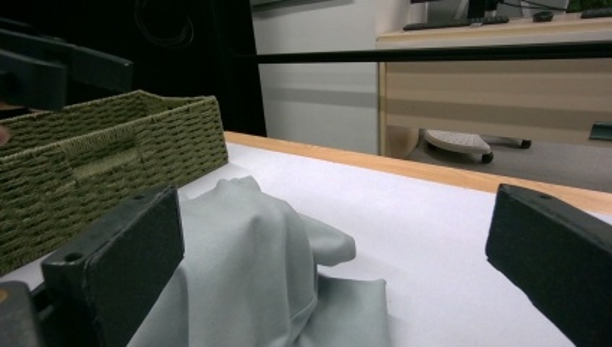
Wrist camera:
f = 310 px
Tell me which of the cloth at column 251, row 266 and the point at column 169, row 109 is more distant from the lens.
The point at column 169, row 109.
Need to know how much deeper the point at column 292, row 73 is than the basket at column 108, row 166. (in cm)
~126.6 cm.
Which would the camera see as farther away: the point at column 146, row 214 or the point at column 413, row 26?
The point at column 413, row 26.
